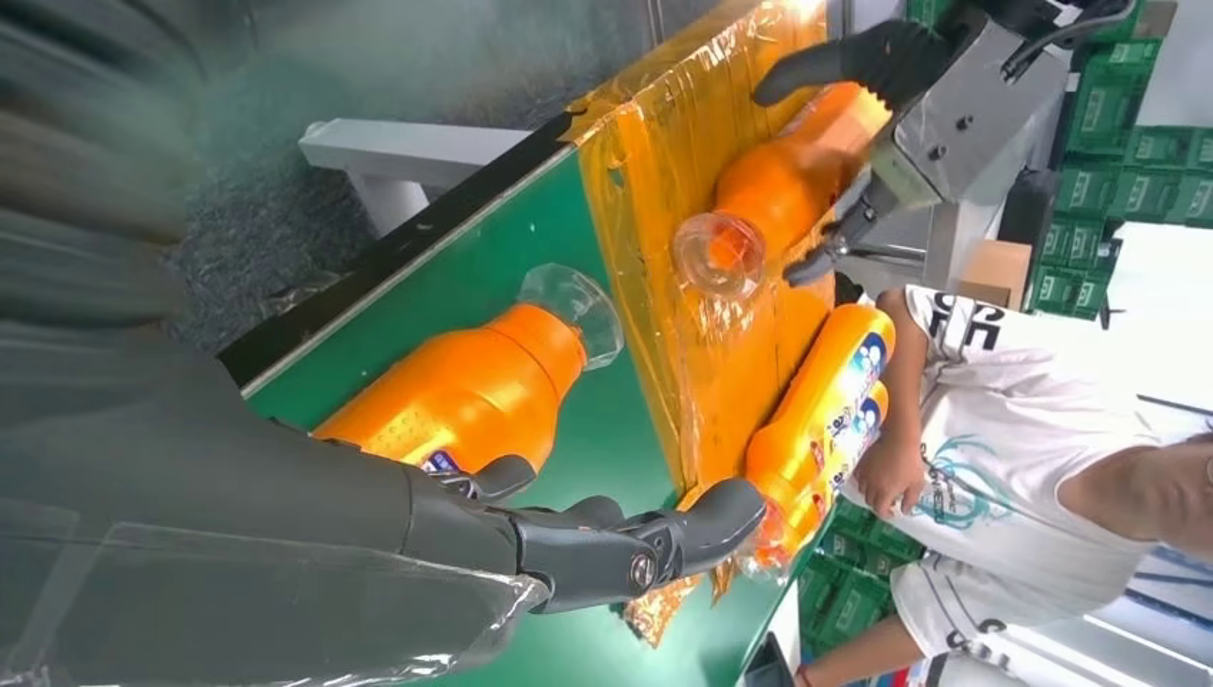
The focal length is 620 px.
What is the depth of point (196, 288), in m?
0.862
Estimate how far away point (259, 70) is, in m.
0.846
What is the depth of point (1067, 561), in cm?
82.7
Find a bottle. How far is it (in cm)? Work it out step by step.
Location: (781, 185)
Edges: (744, 154), (817, 223)
Size in pixels = √((817 − 744)² + (223 − 154)²) = 100 px
Actual size ≈ 6.7 cm
Distance from the camera = focal length × actual size ÷ size in pixels = 620 × 6.7 ÷ 100 = 41.5 cm
